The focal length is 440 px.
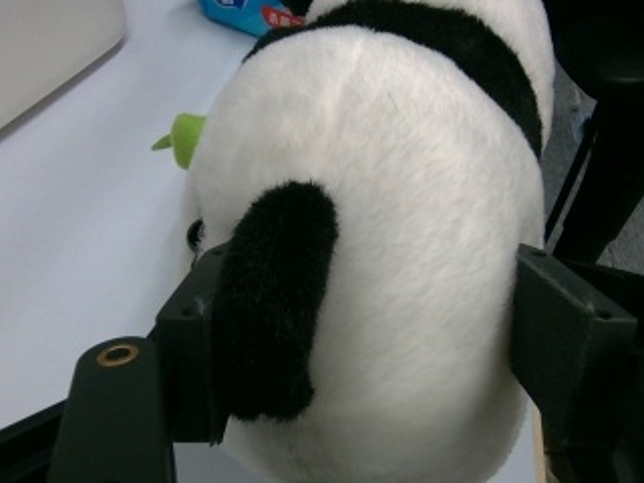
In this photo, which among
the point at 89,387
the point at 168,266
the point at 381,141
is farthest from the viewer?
the point at 168,266

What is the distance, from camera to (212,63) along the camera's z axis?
33.4 cm

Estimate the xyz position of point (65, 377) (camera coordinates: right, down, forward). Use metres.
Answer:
(-0.116, 0.061, 0.199)

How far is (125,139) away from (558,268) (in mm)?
272

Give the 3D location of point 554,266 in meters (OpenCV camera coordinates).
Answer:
(0.046, 0.005, 0.085)

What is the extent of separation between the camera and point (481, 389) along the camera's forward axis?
86mm

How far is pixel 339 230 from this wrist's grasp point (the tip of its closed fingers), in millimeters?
35

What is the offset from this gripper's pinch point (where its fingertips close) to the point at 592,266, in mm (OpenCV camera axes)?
(301, 22, 381)

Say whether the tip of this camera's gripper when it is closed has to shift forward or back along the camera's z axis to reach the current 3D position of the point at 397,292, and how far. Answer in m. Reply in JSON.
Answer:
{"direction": "back", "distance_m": 0.034}

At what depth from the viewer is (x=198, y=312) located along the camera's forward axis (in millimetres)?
74

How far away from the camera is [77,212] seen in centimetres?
25.0

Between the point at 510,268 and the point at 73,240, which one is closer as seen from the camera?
the point at 510,268

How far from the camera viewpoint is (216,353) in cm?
7.7

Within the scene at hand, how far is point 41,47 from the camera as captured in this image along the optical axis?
0.273 m

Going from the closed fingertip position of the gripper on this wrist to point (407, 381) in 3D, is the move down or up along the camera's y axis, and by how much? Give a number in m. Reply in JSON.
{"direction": "down", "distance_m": 0.019}

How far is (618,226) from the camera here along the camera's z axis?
0.493 m

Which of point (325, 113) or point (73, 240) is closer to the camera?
point (325, 113)

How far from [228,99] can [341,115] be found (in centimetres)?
3.1

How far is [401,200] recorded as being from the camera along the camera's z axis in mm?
81

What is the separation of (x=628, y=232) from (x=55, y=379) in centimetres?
136.0

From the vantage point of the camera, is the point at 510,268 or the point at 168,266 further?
the point at 168,266

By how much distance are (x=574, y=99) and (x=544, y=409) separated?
173.7 cm

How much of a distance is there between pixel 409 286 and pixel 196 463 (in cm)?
15.1

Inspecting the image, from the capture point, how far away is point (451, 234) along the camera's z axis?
0.081 m

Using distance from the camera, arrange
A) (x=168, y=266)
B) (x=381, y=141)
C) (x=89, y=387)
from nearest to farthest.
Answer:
(x=89, y=387), (x=381, y=141), (x=168, y=266)

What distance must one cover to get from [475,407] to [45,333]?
0.669 ft

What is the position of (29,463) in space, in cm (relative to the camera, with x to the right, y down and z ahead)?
(-4.4, 3.3, 6.6)
